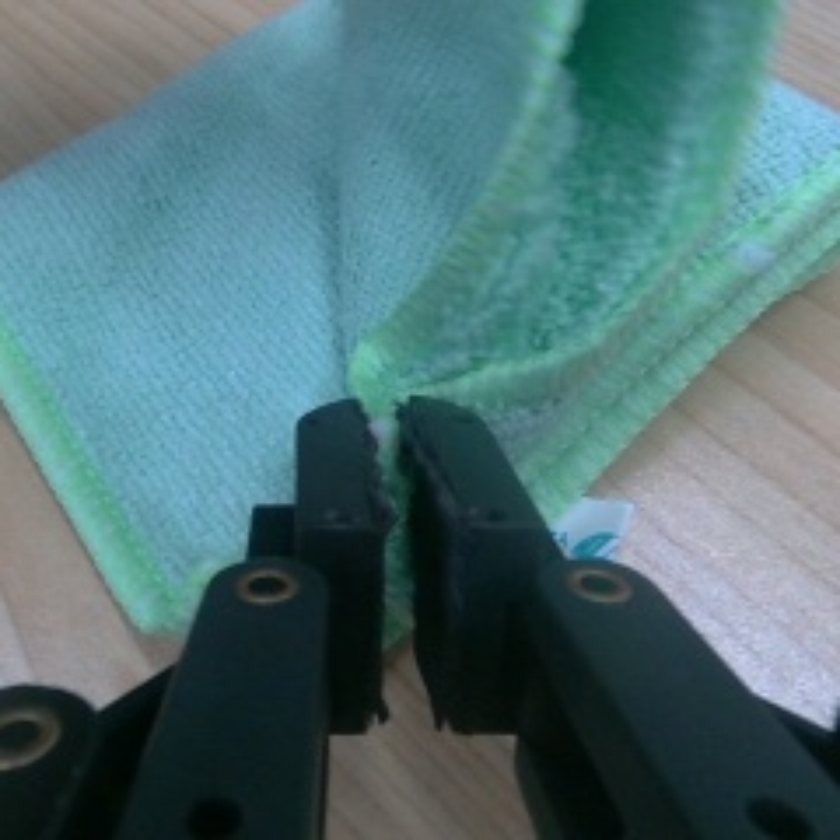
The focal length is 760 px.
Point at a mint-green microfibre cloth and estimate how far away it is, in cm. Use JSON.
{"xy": [470, 201], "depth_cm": 10.4}
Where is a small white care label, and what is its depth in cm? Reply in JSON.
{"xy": [589, 533], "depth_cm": 9.6}
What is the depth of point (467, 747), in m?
0.104
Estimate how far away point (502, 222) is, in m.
0.094
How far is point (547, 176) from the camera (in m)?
0.095
